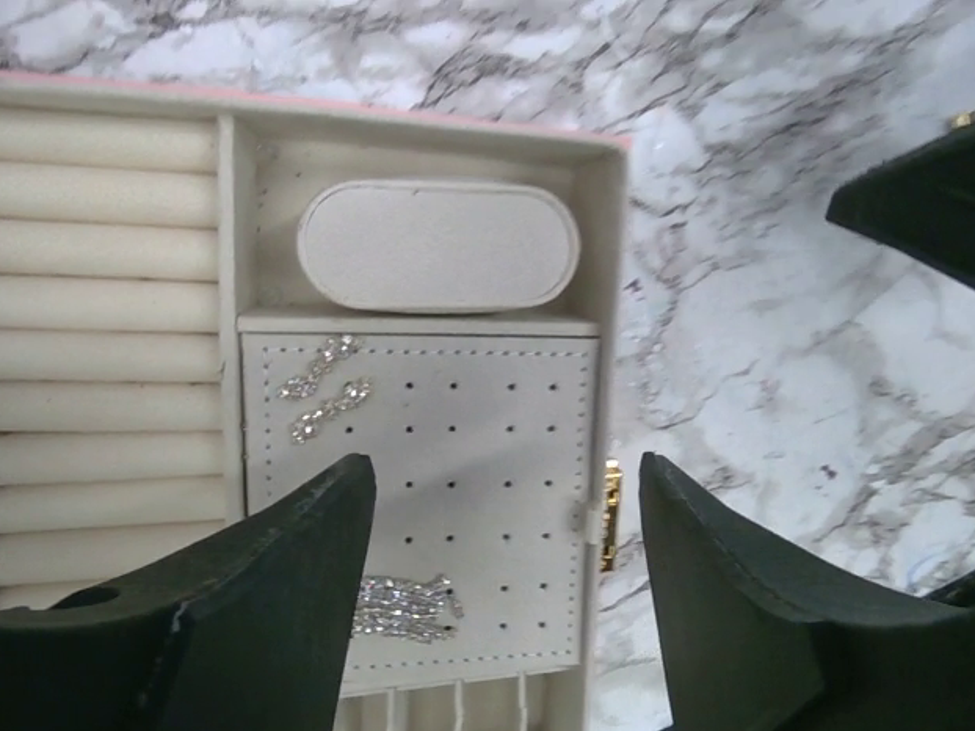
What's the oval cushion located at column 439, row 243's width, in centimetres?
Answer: 3.3 centimetres.
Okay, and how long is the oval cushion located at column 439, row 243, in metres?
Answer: 0.072 metres.
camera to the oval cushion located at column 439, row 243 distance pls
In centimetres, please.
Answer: 17.2 centimetres.
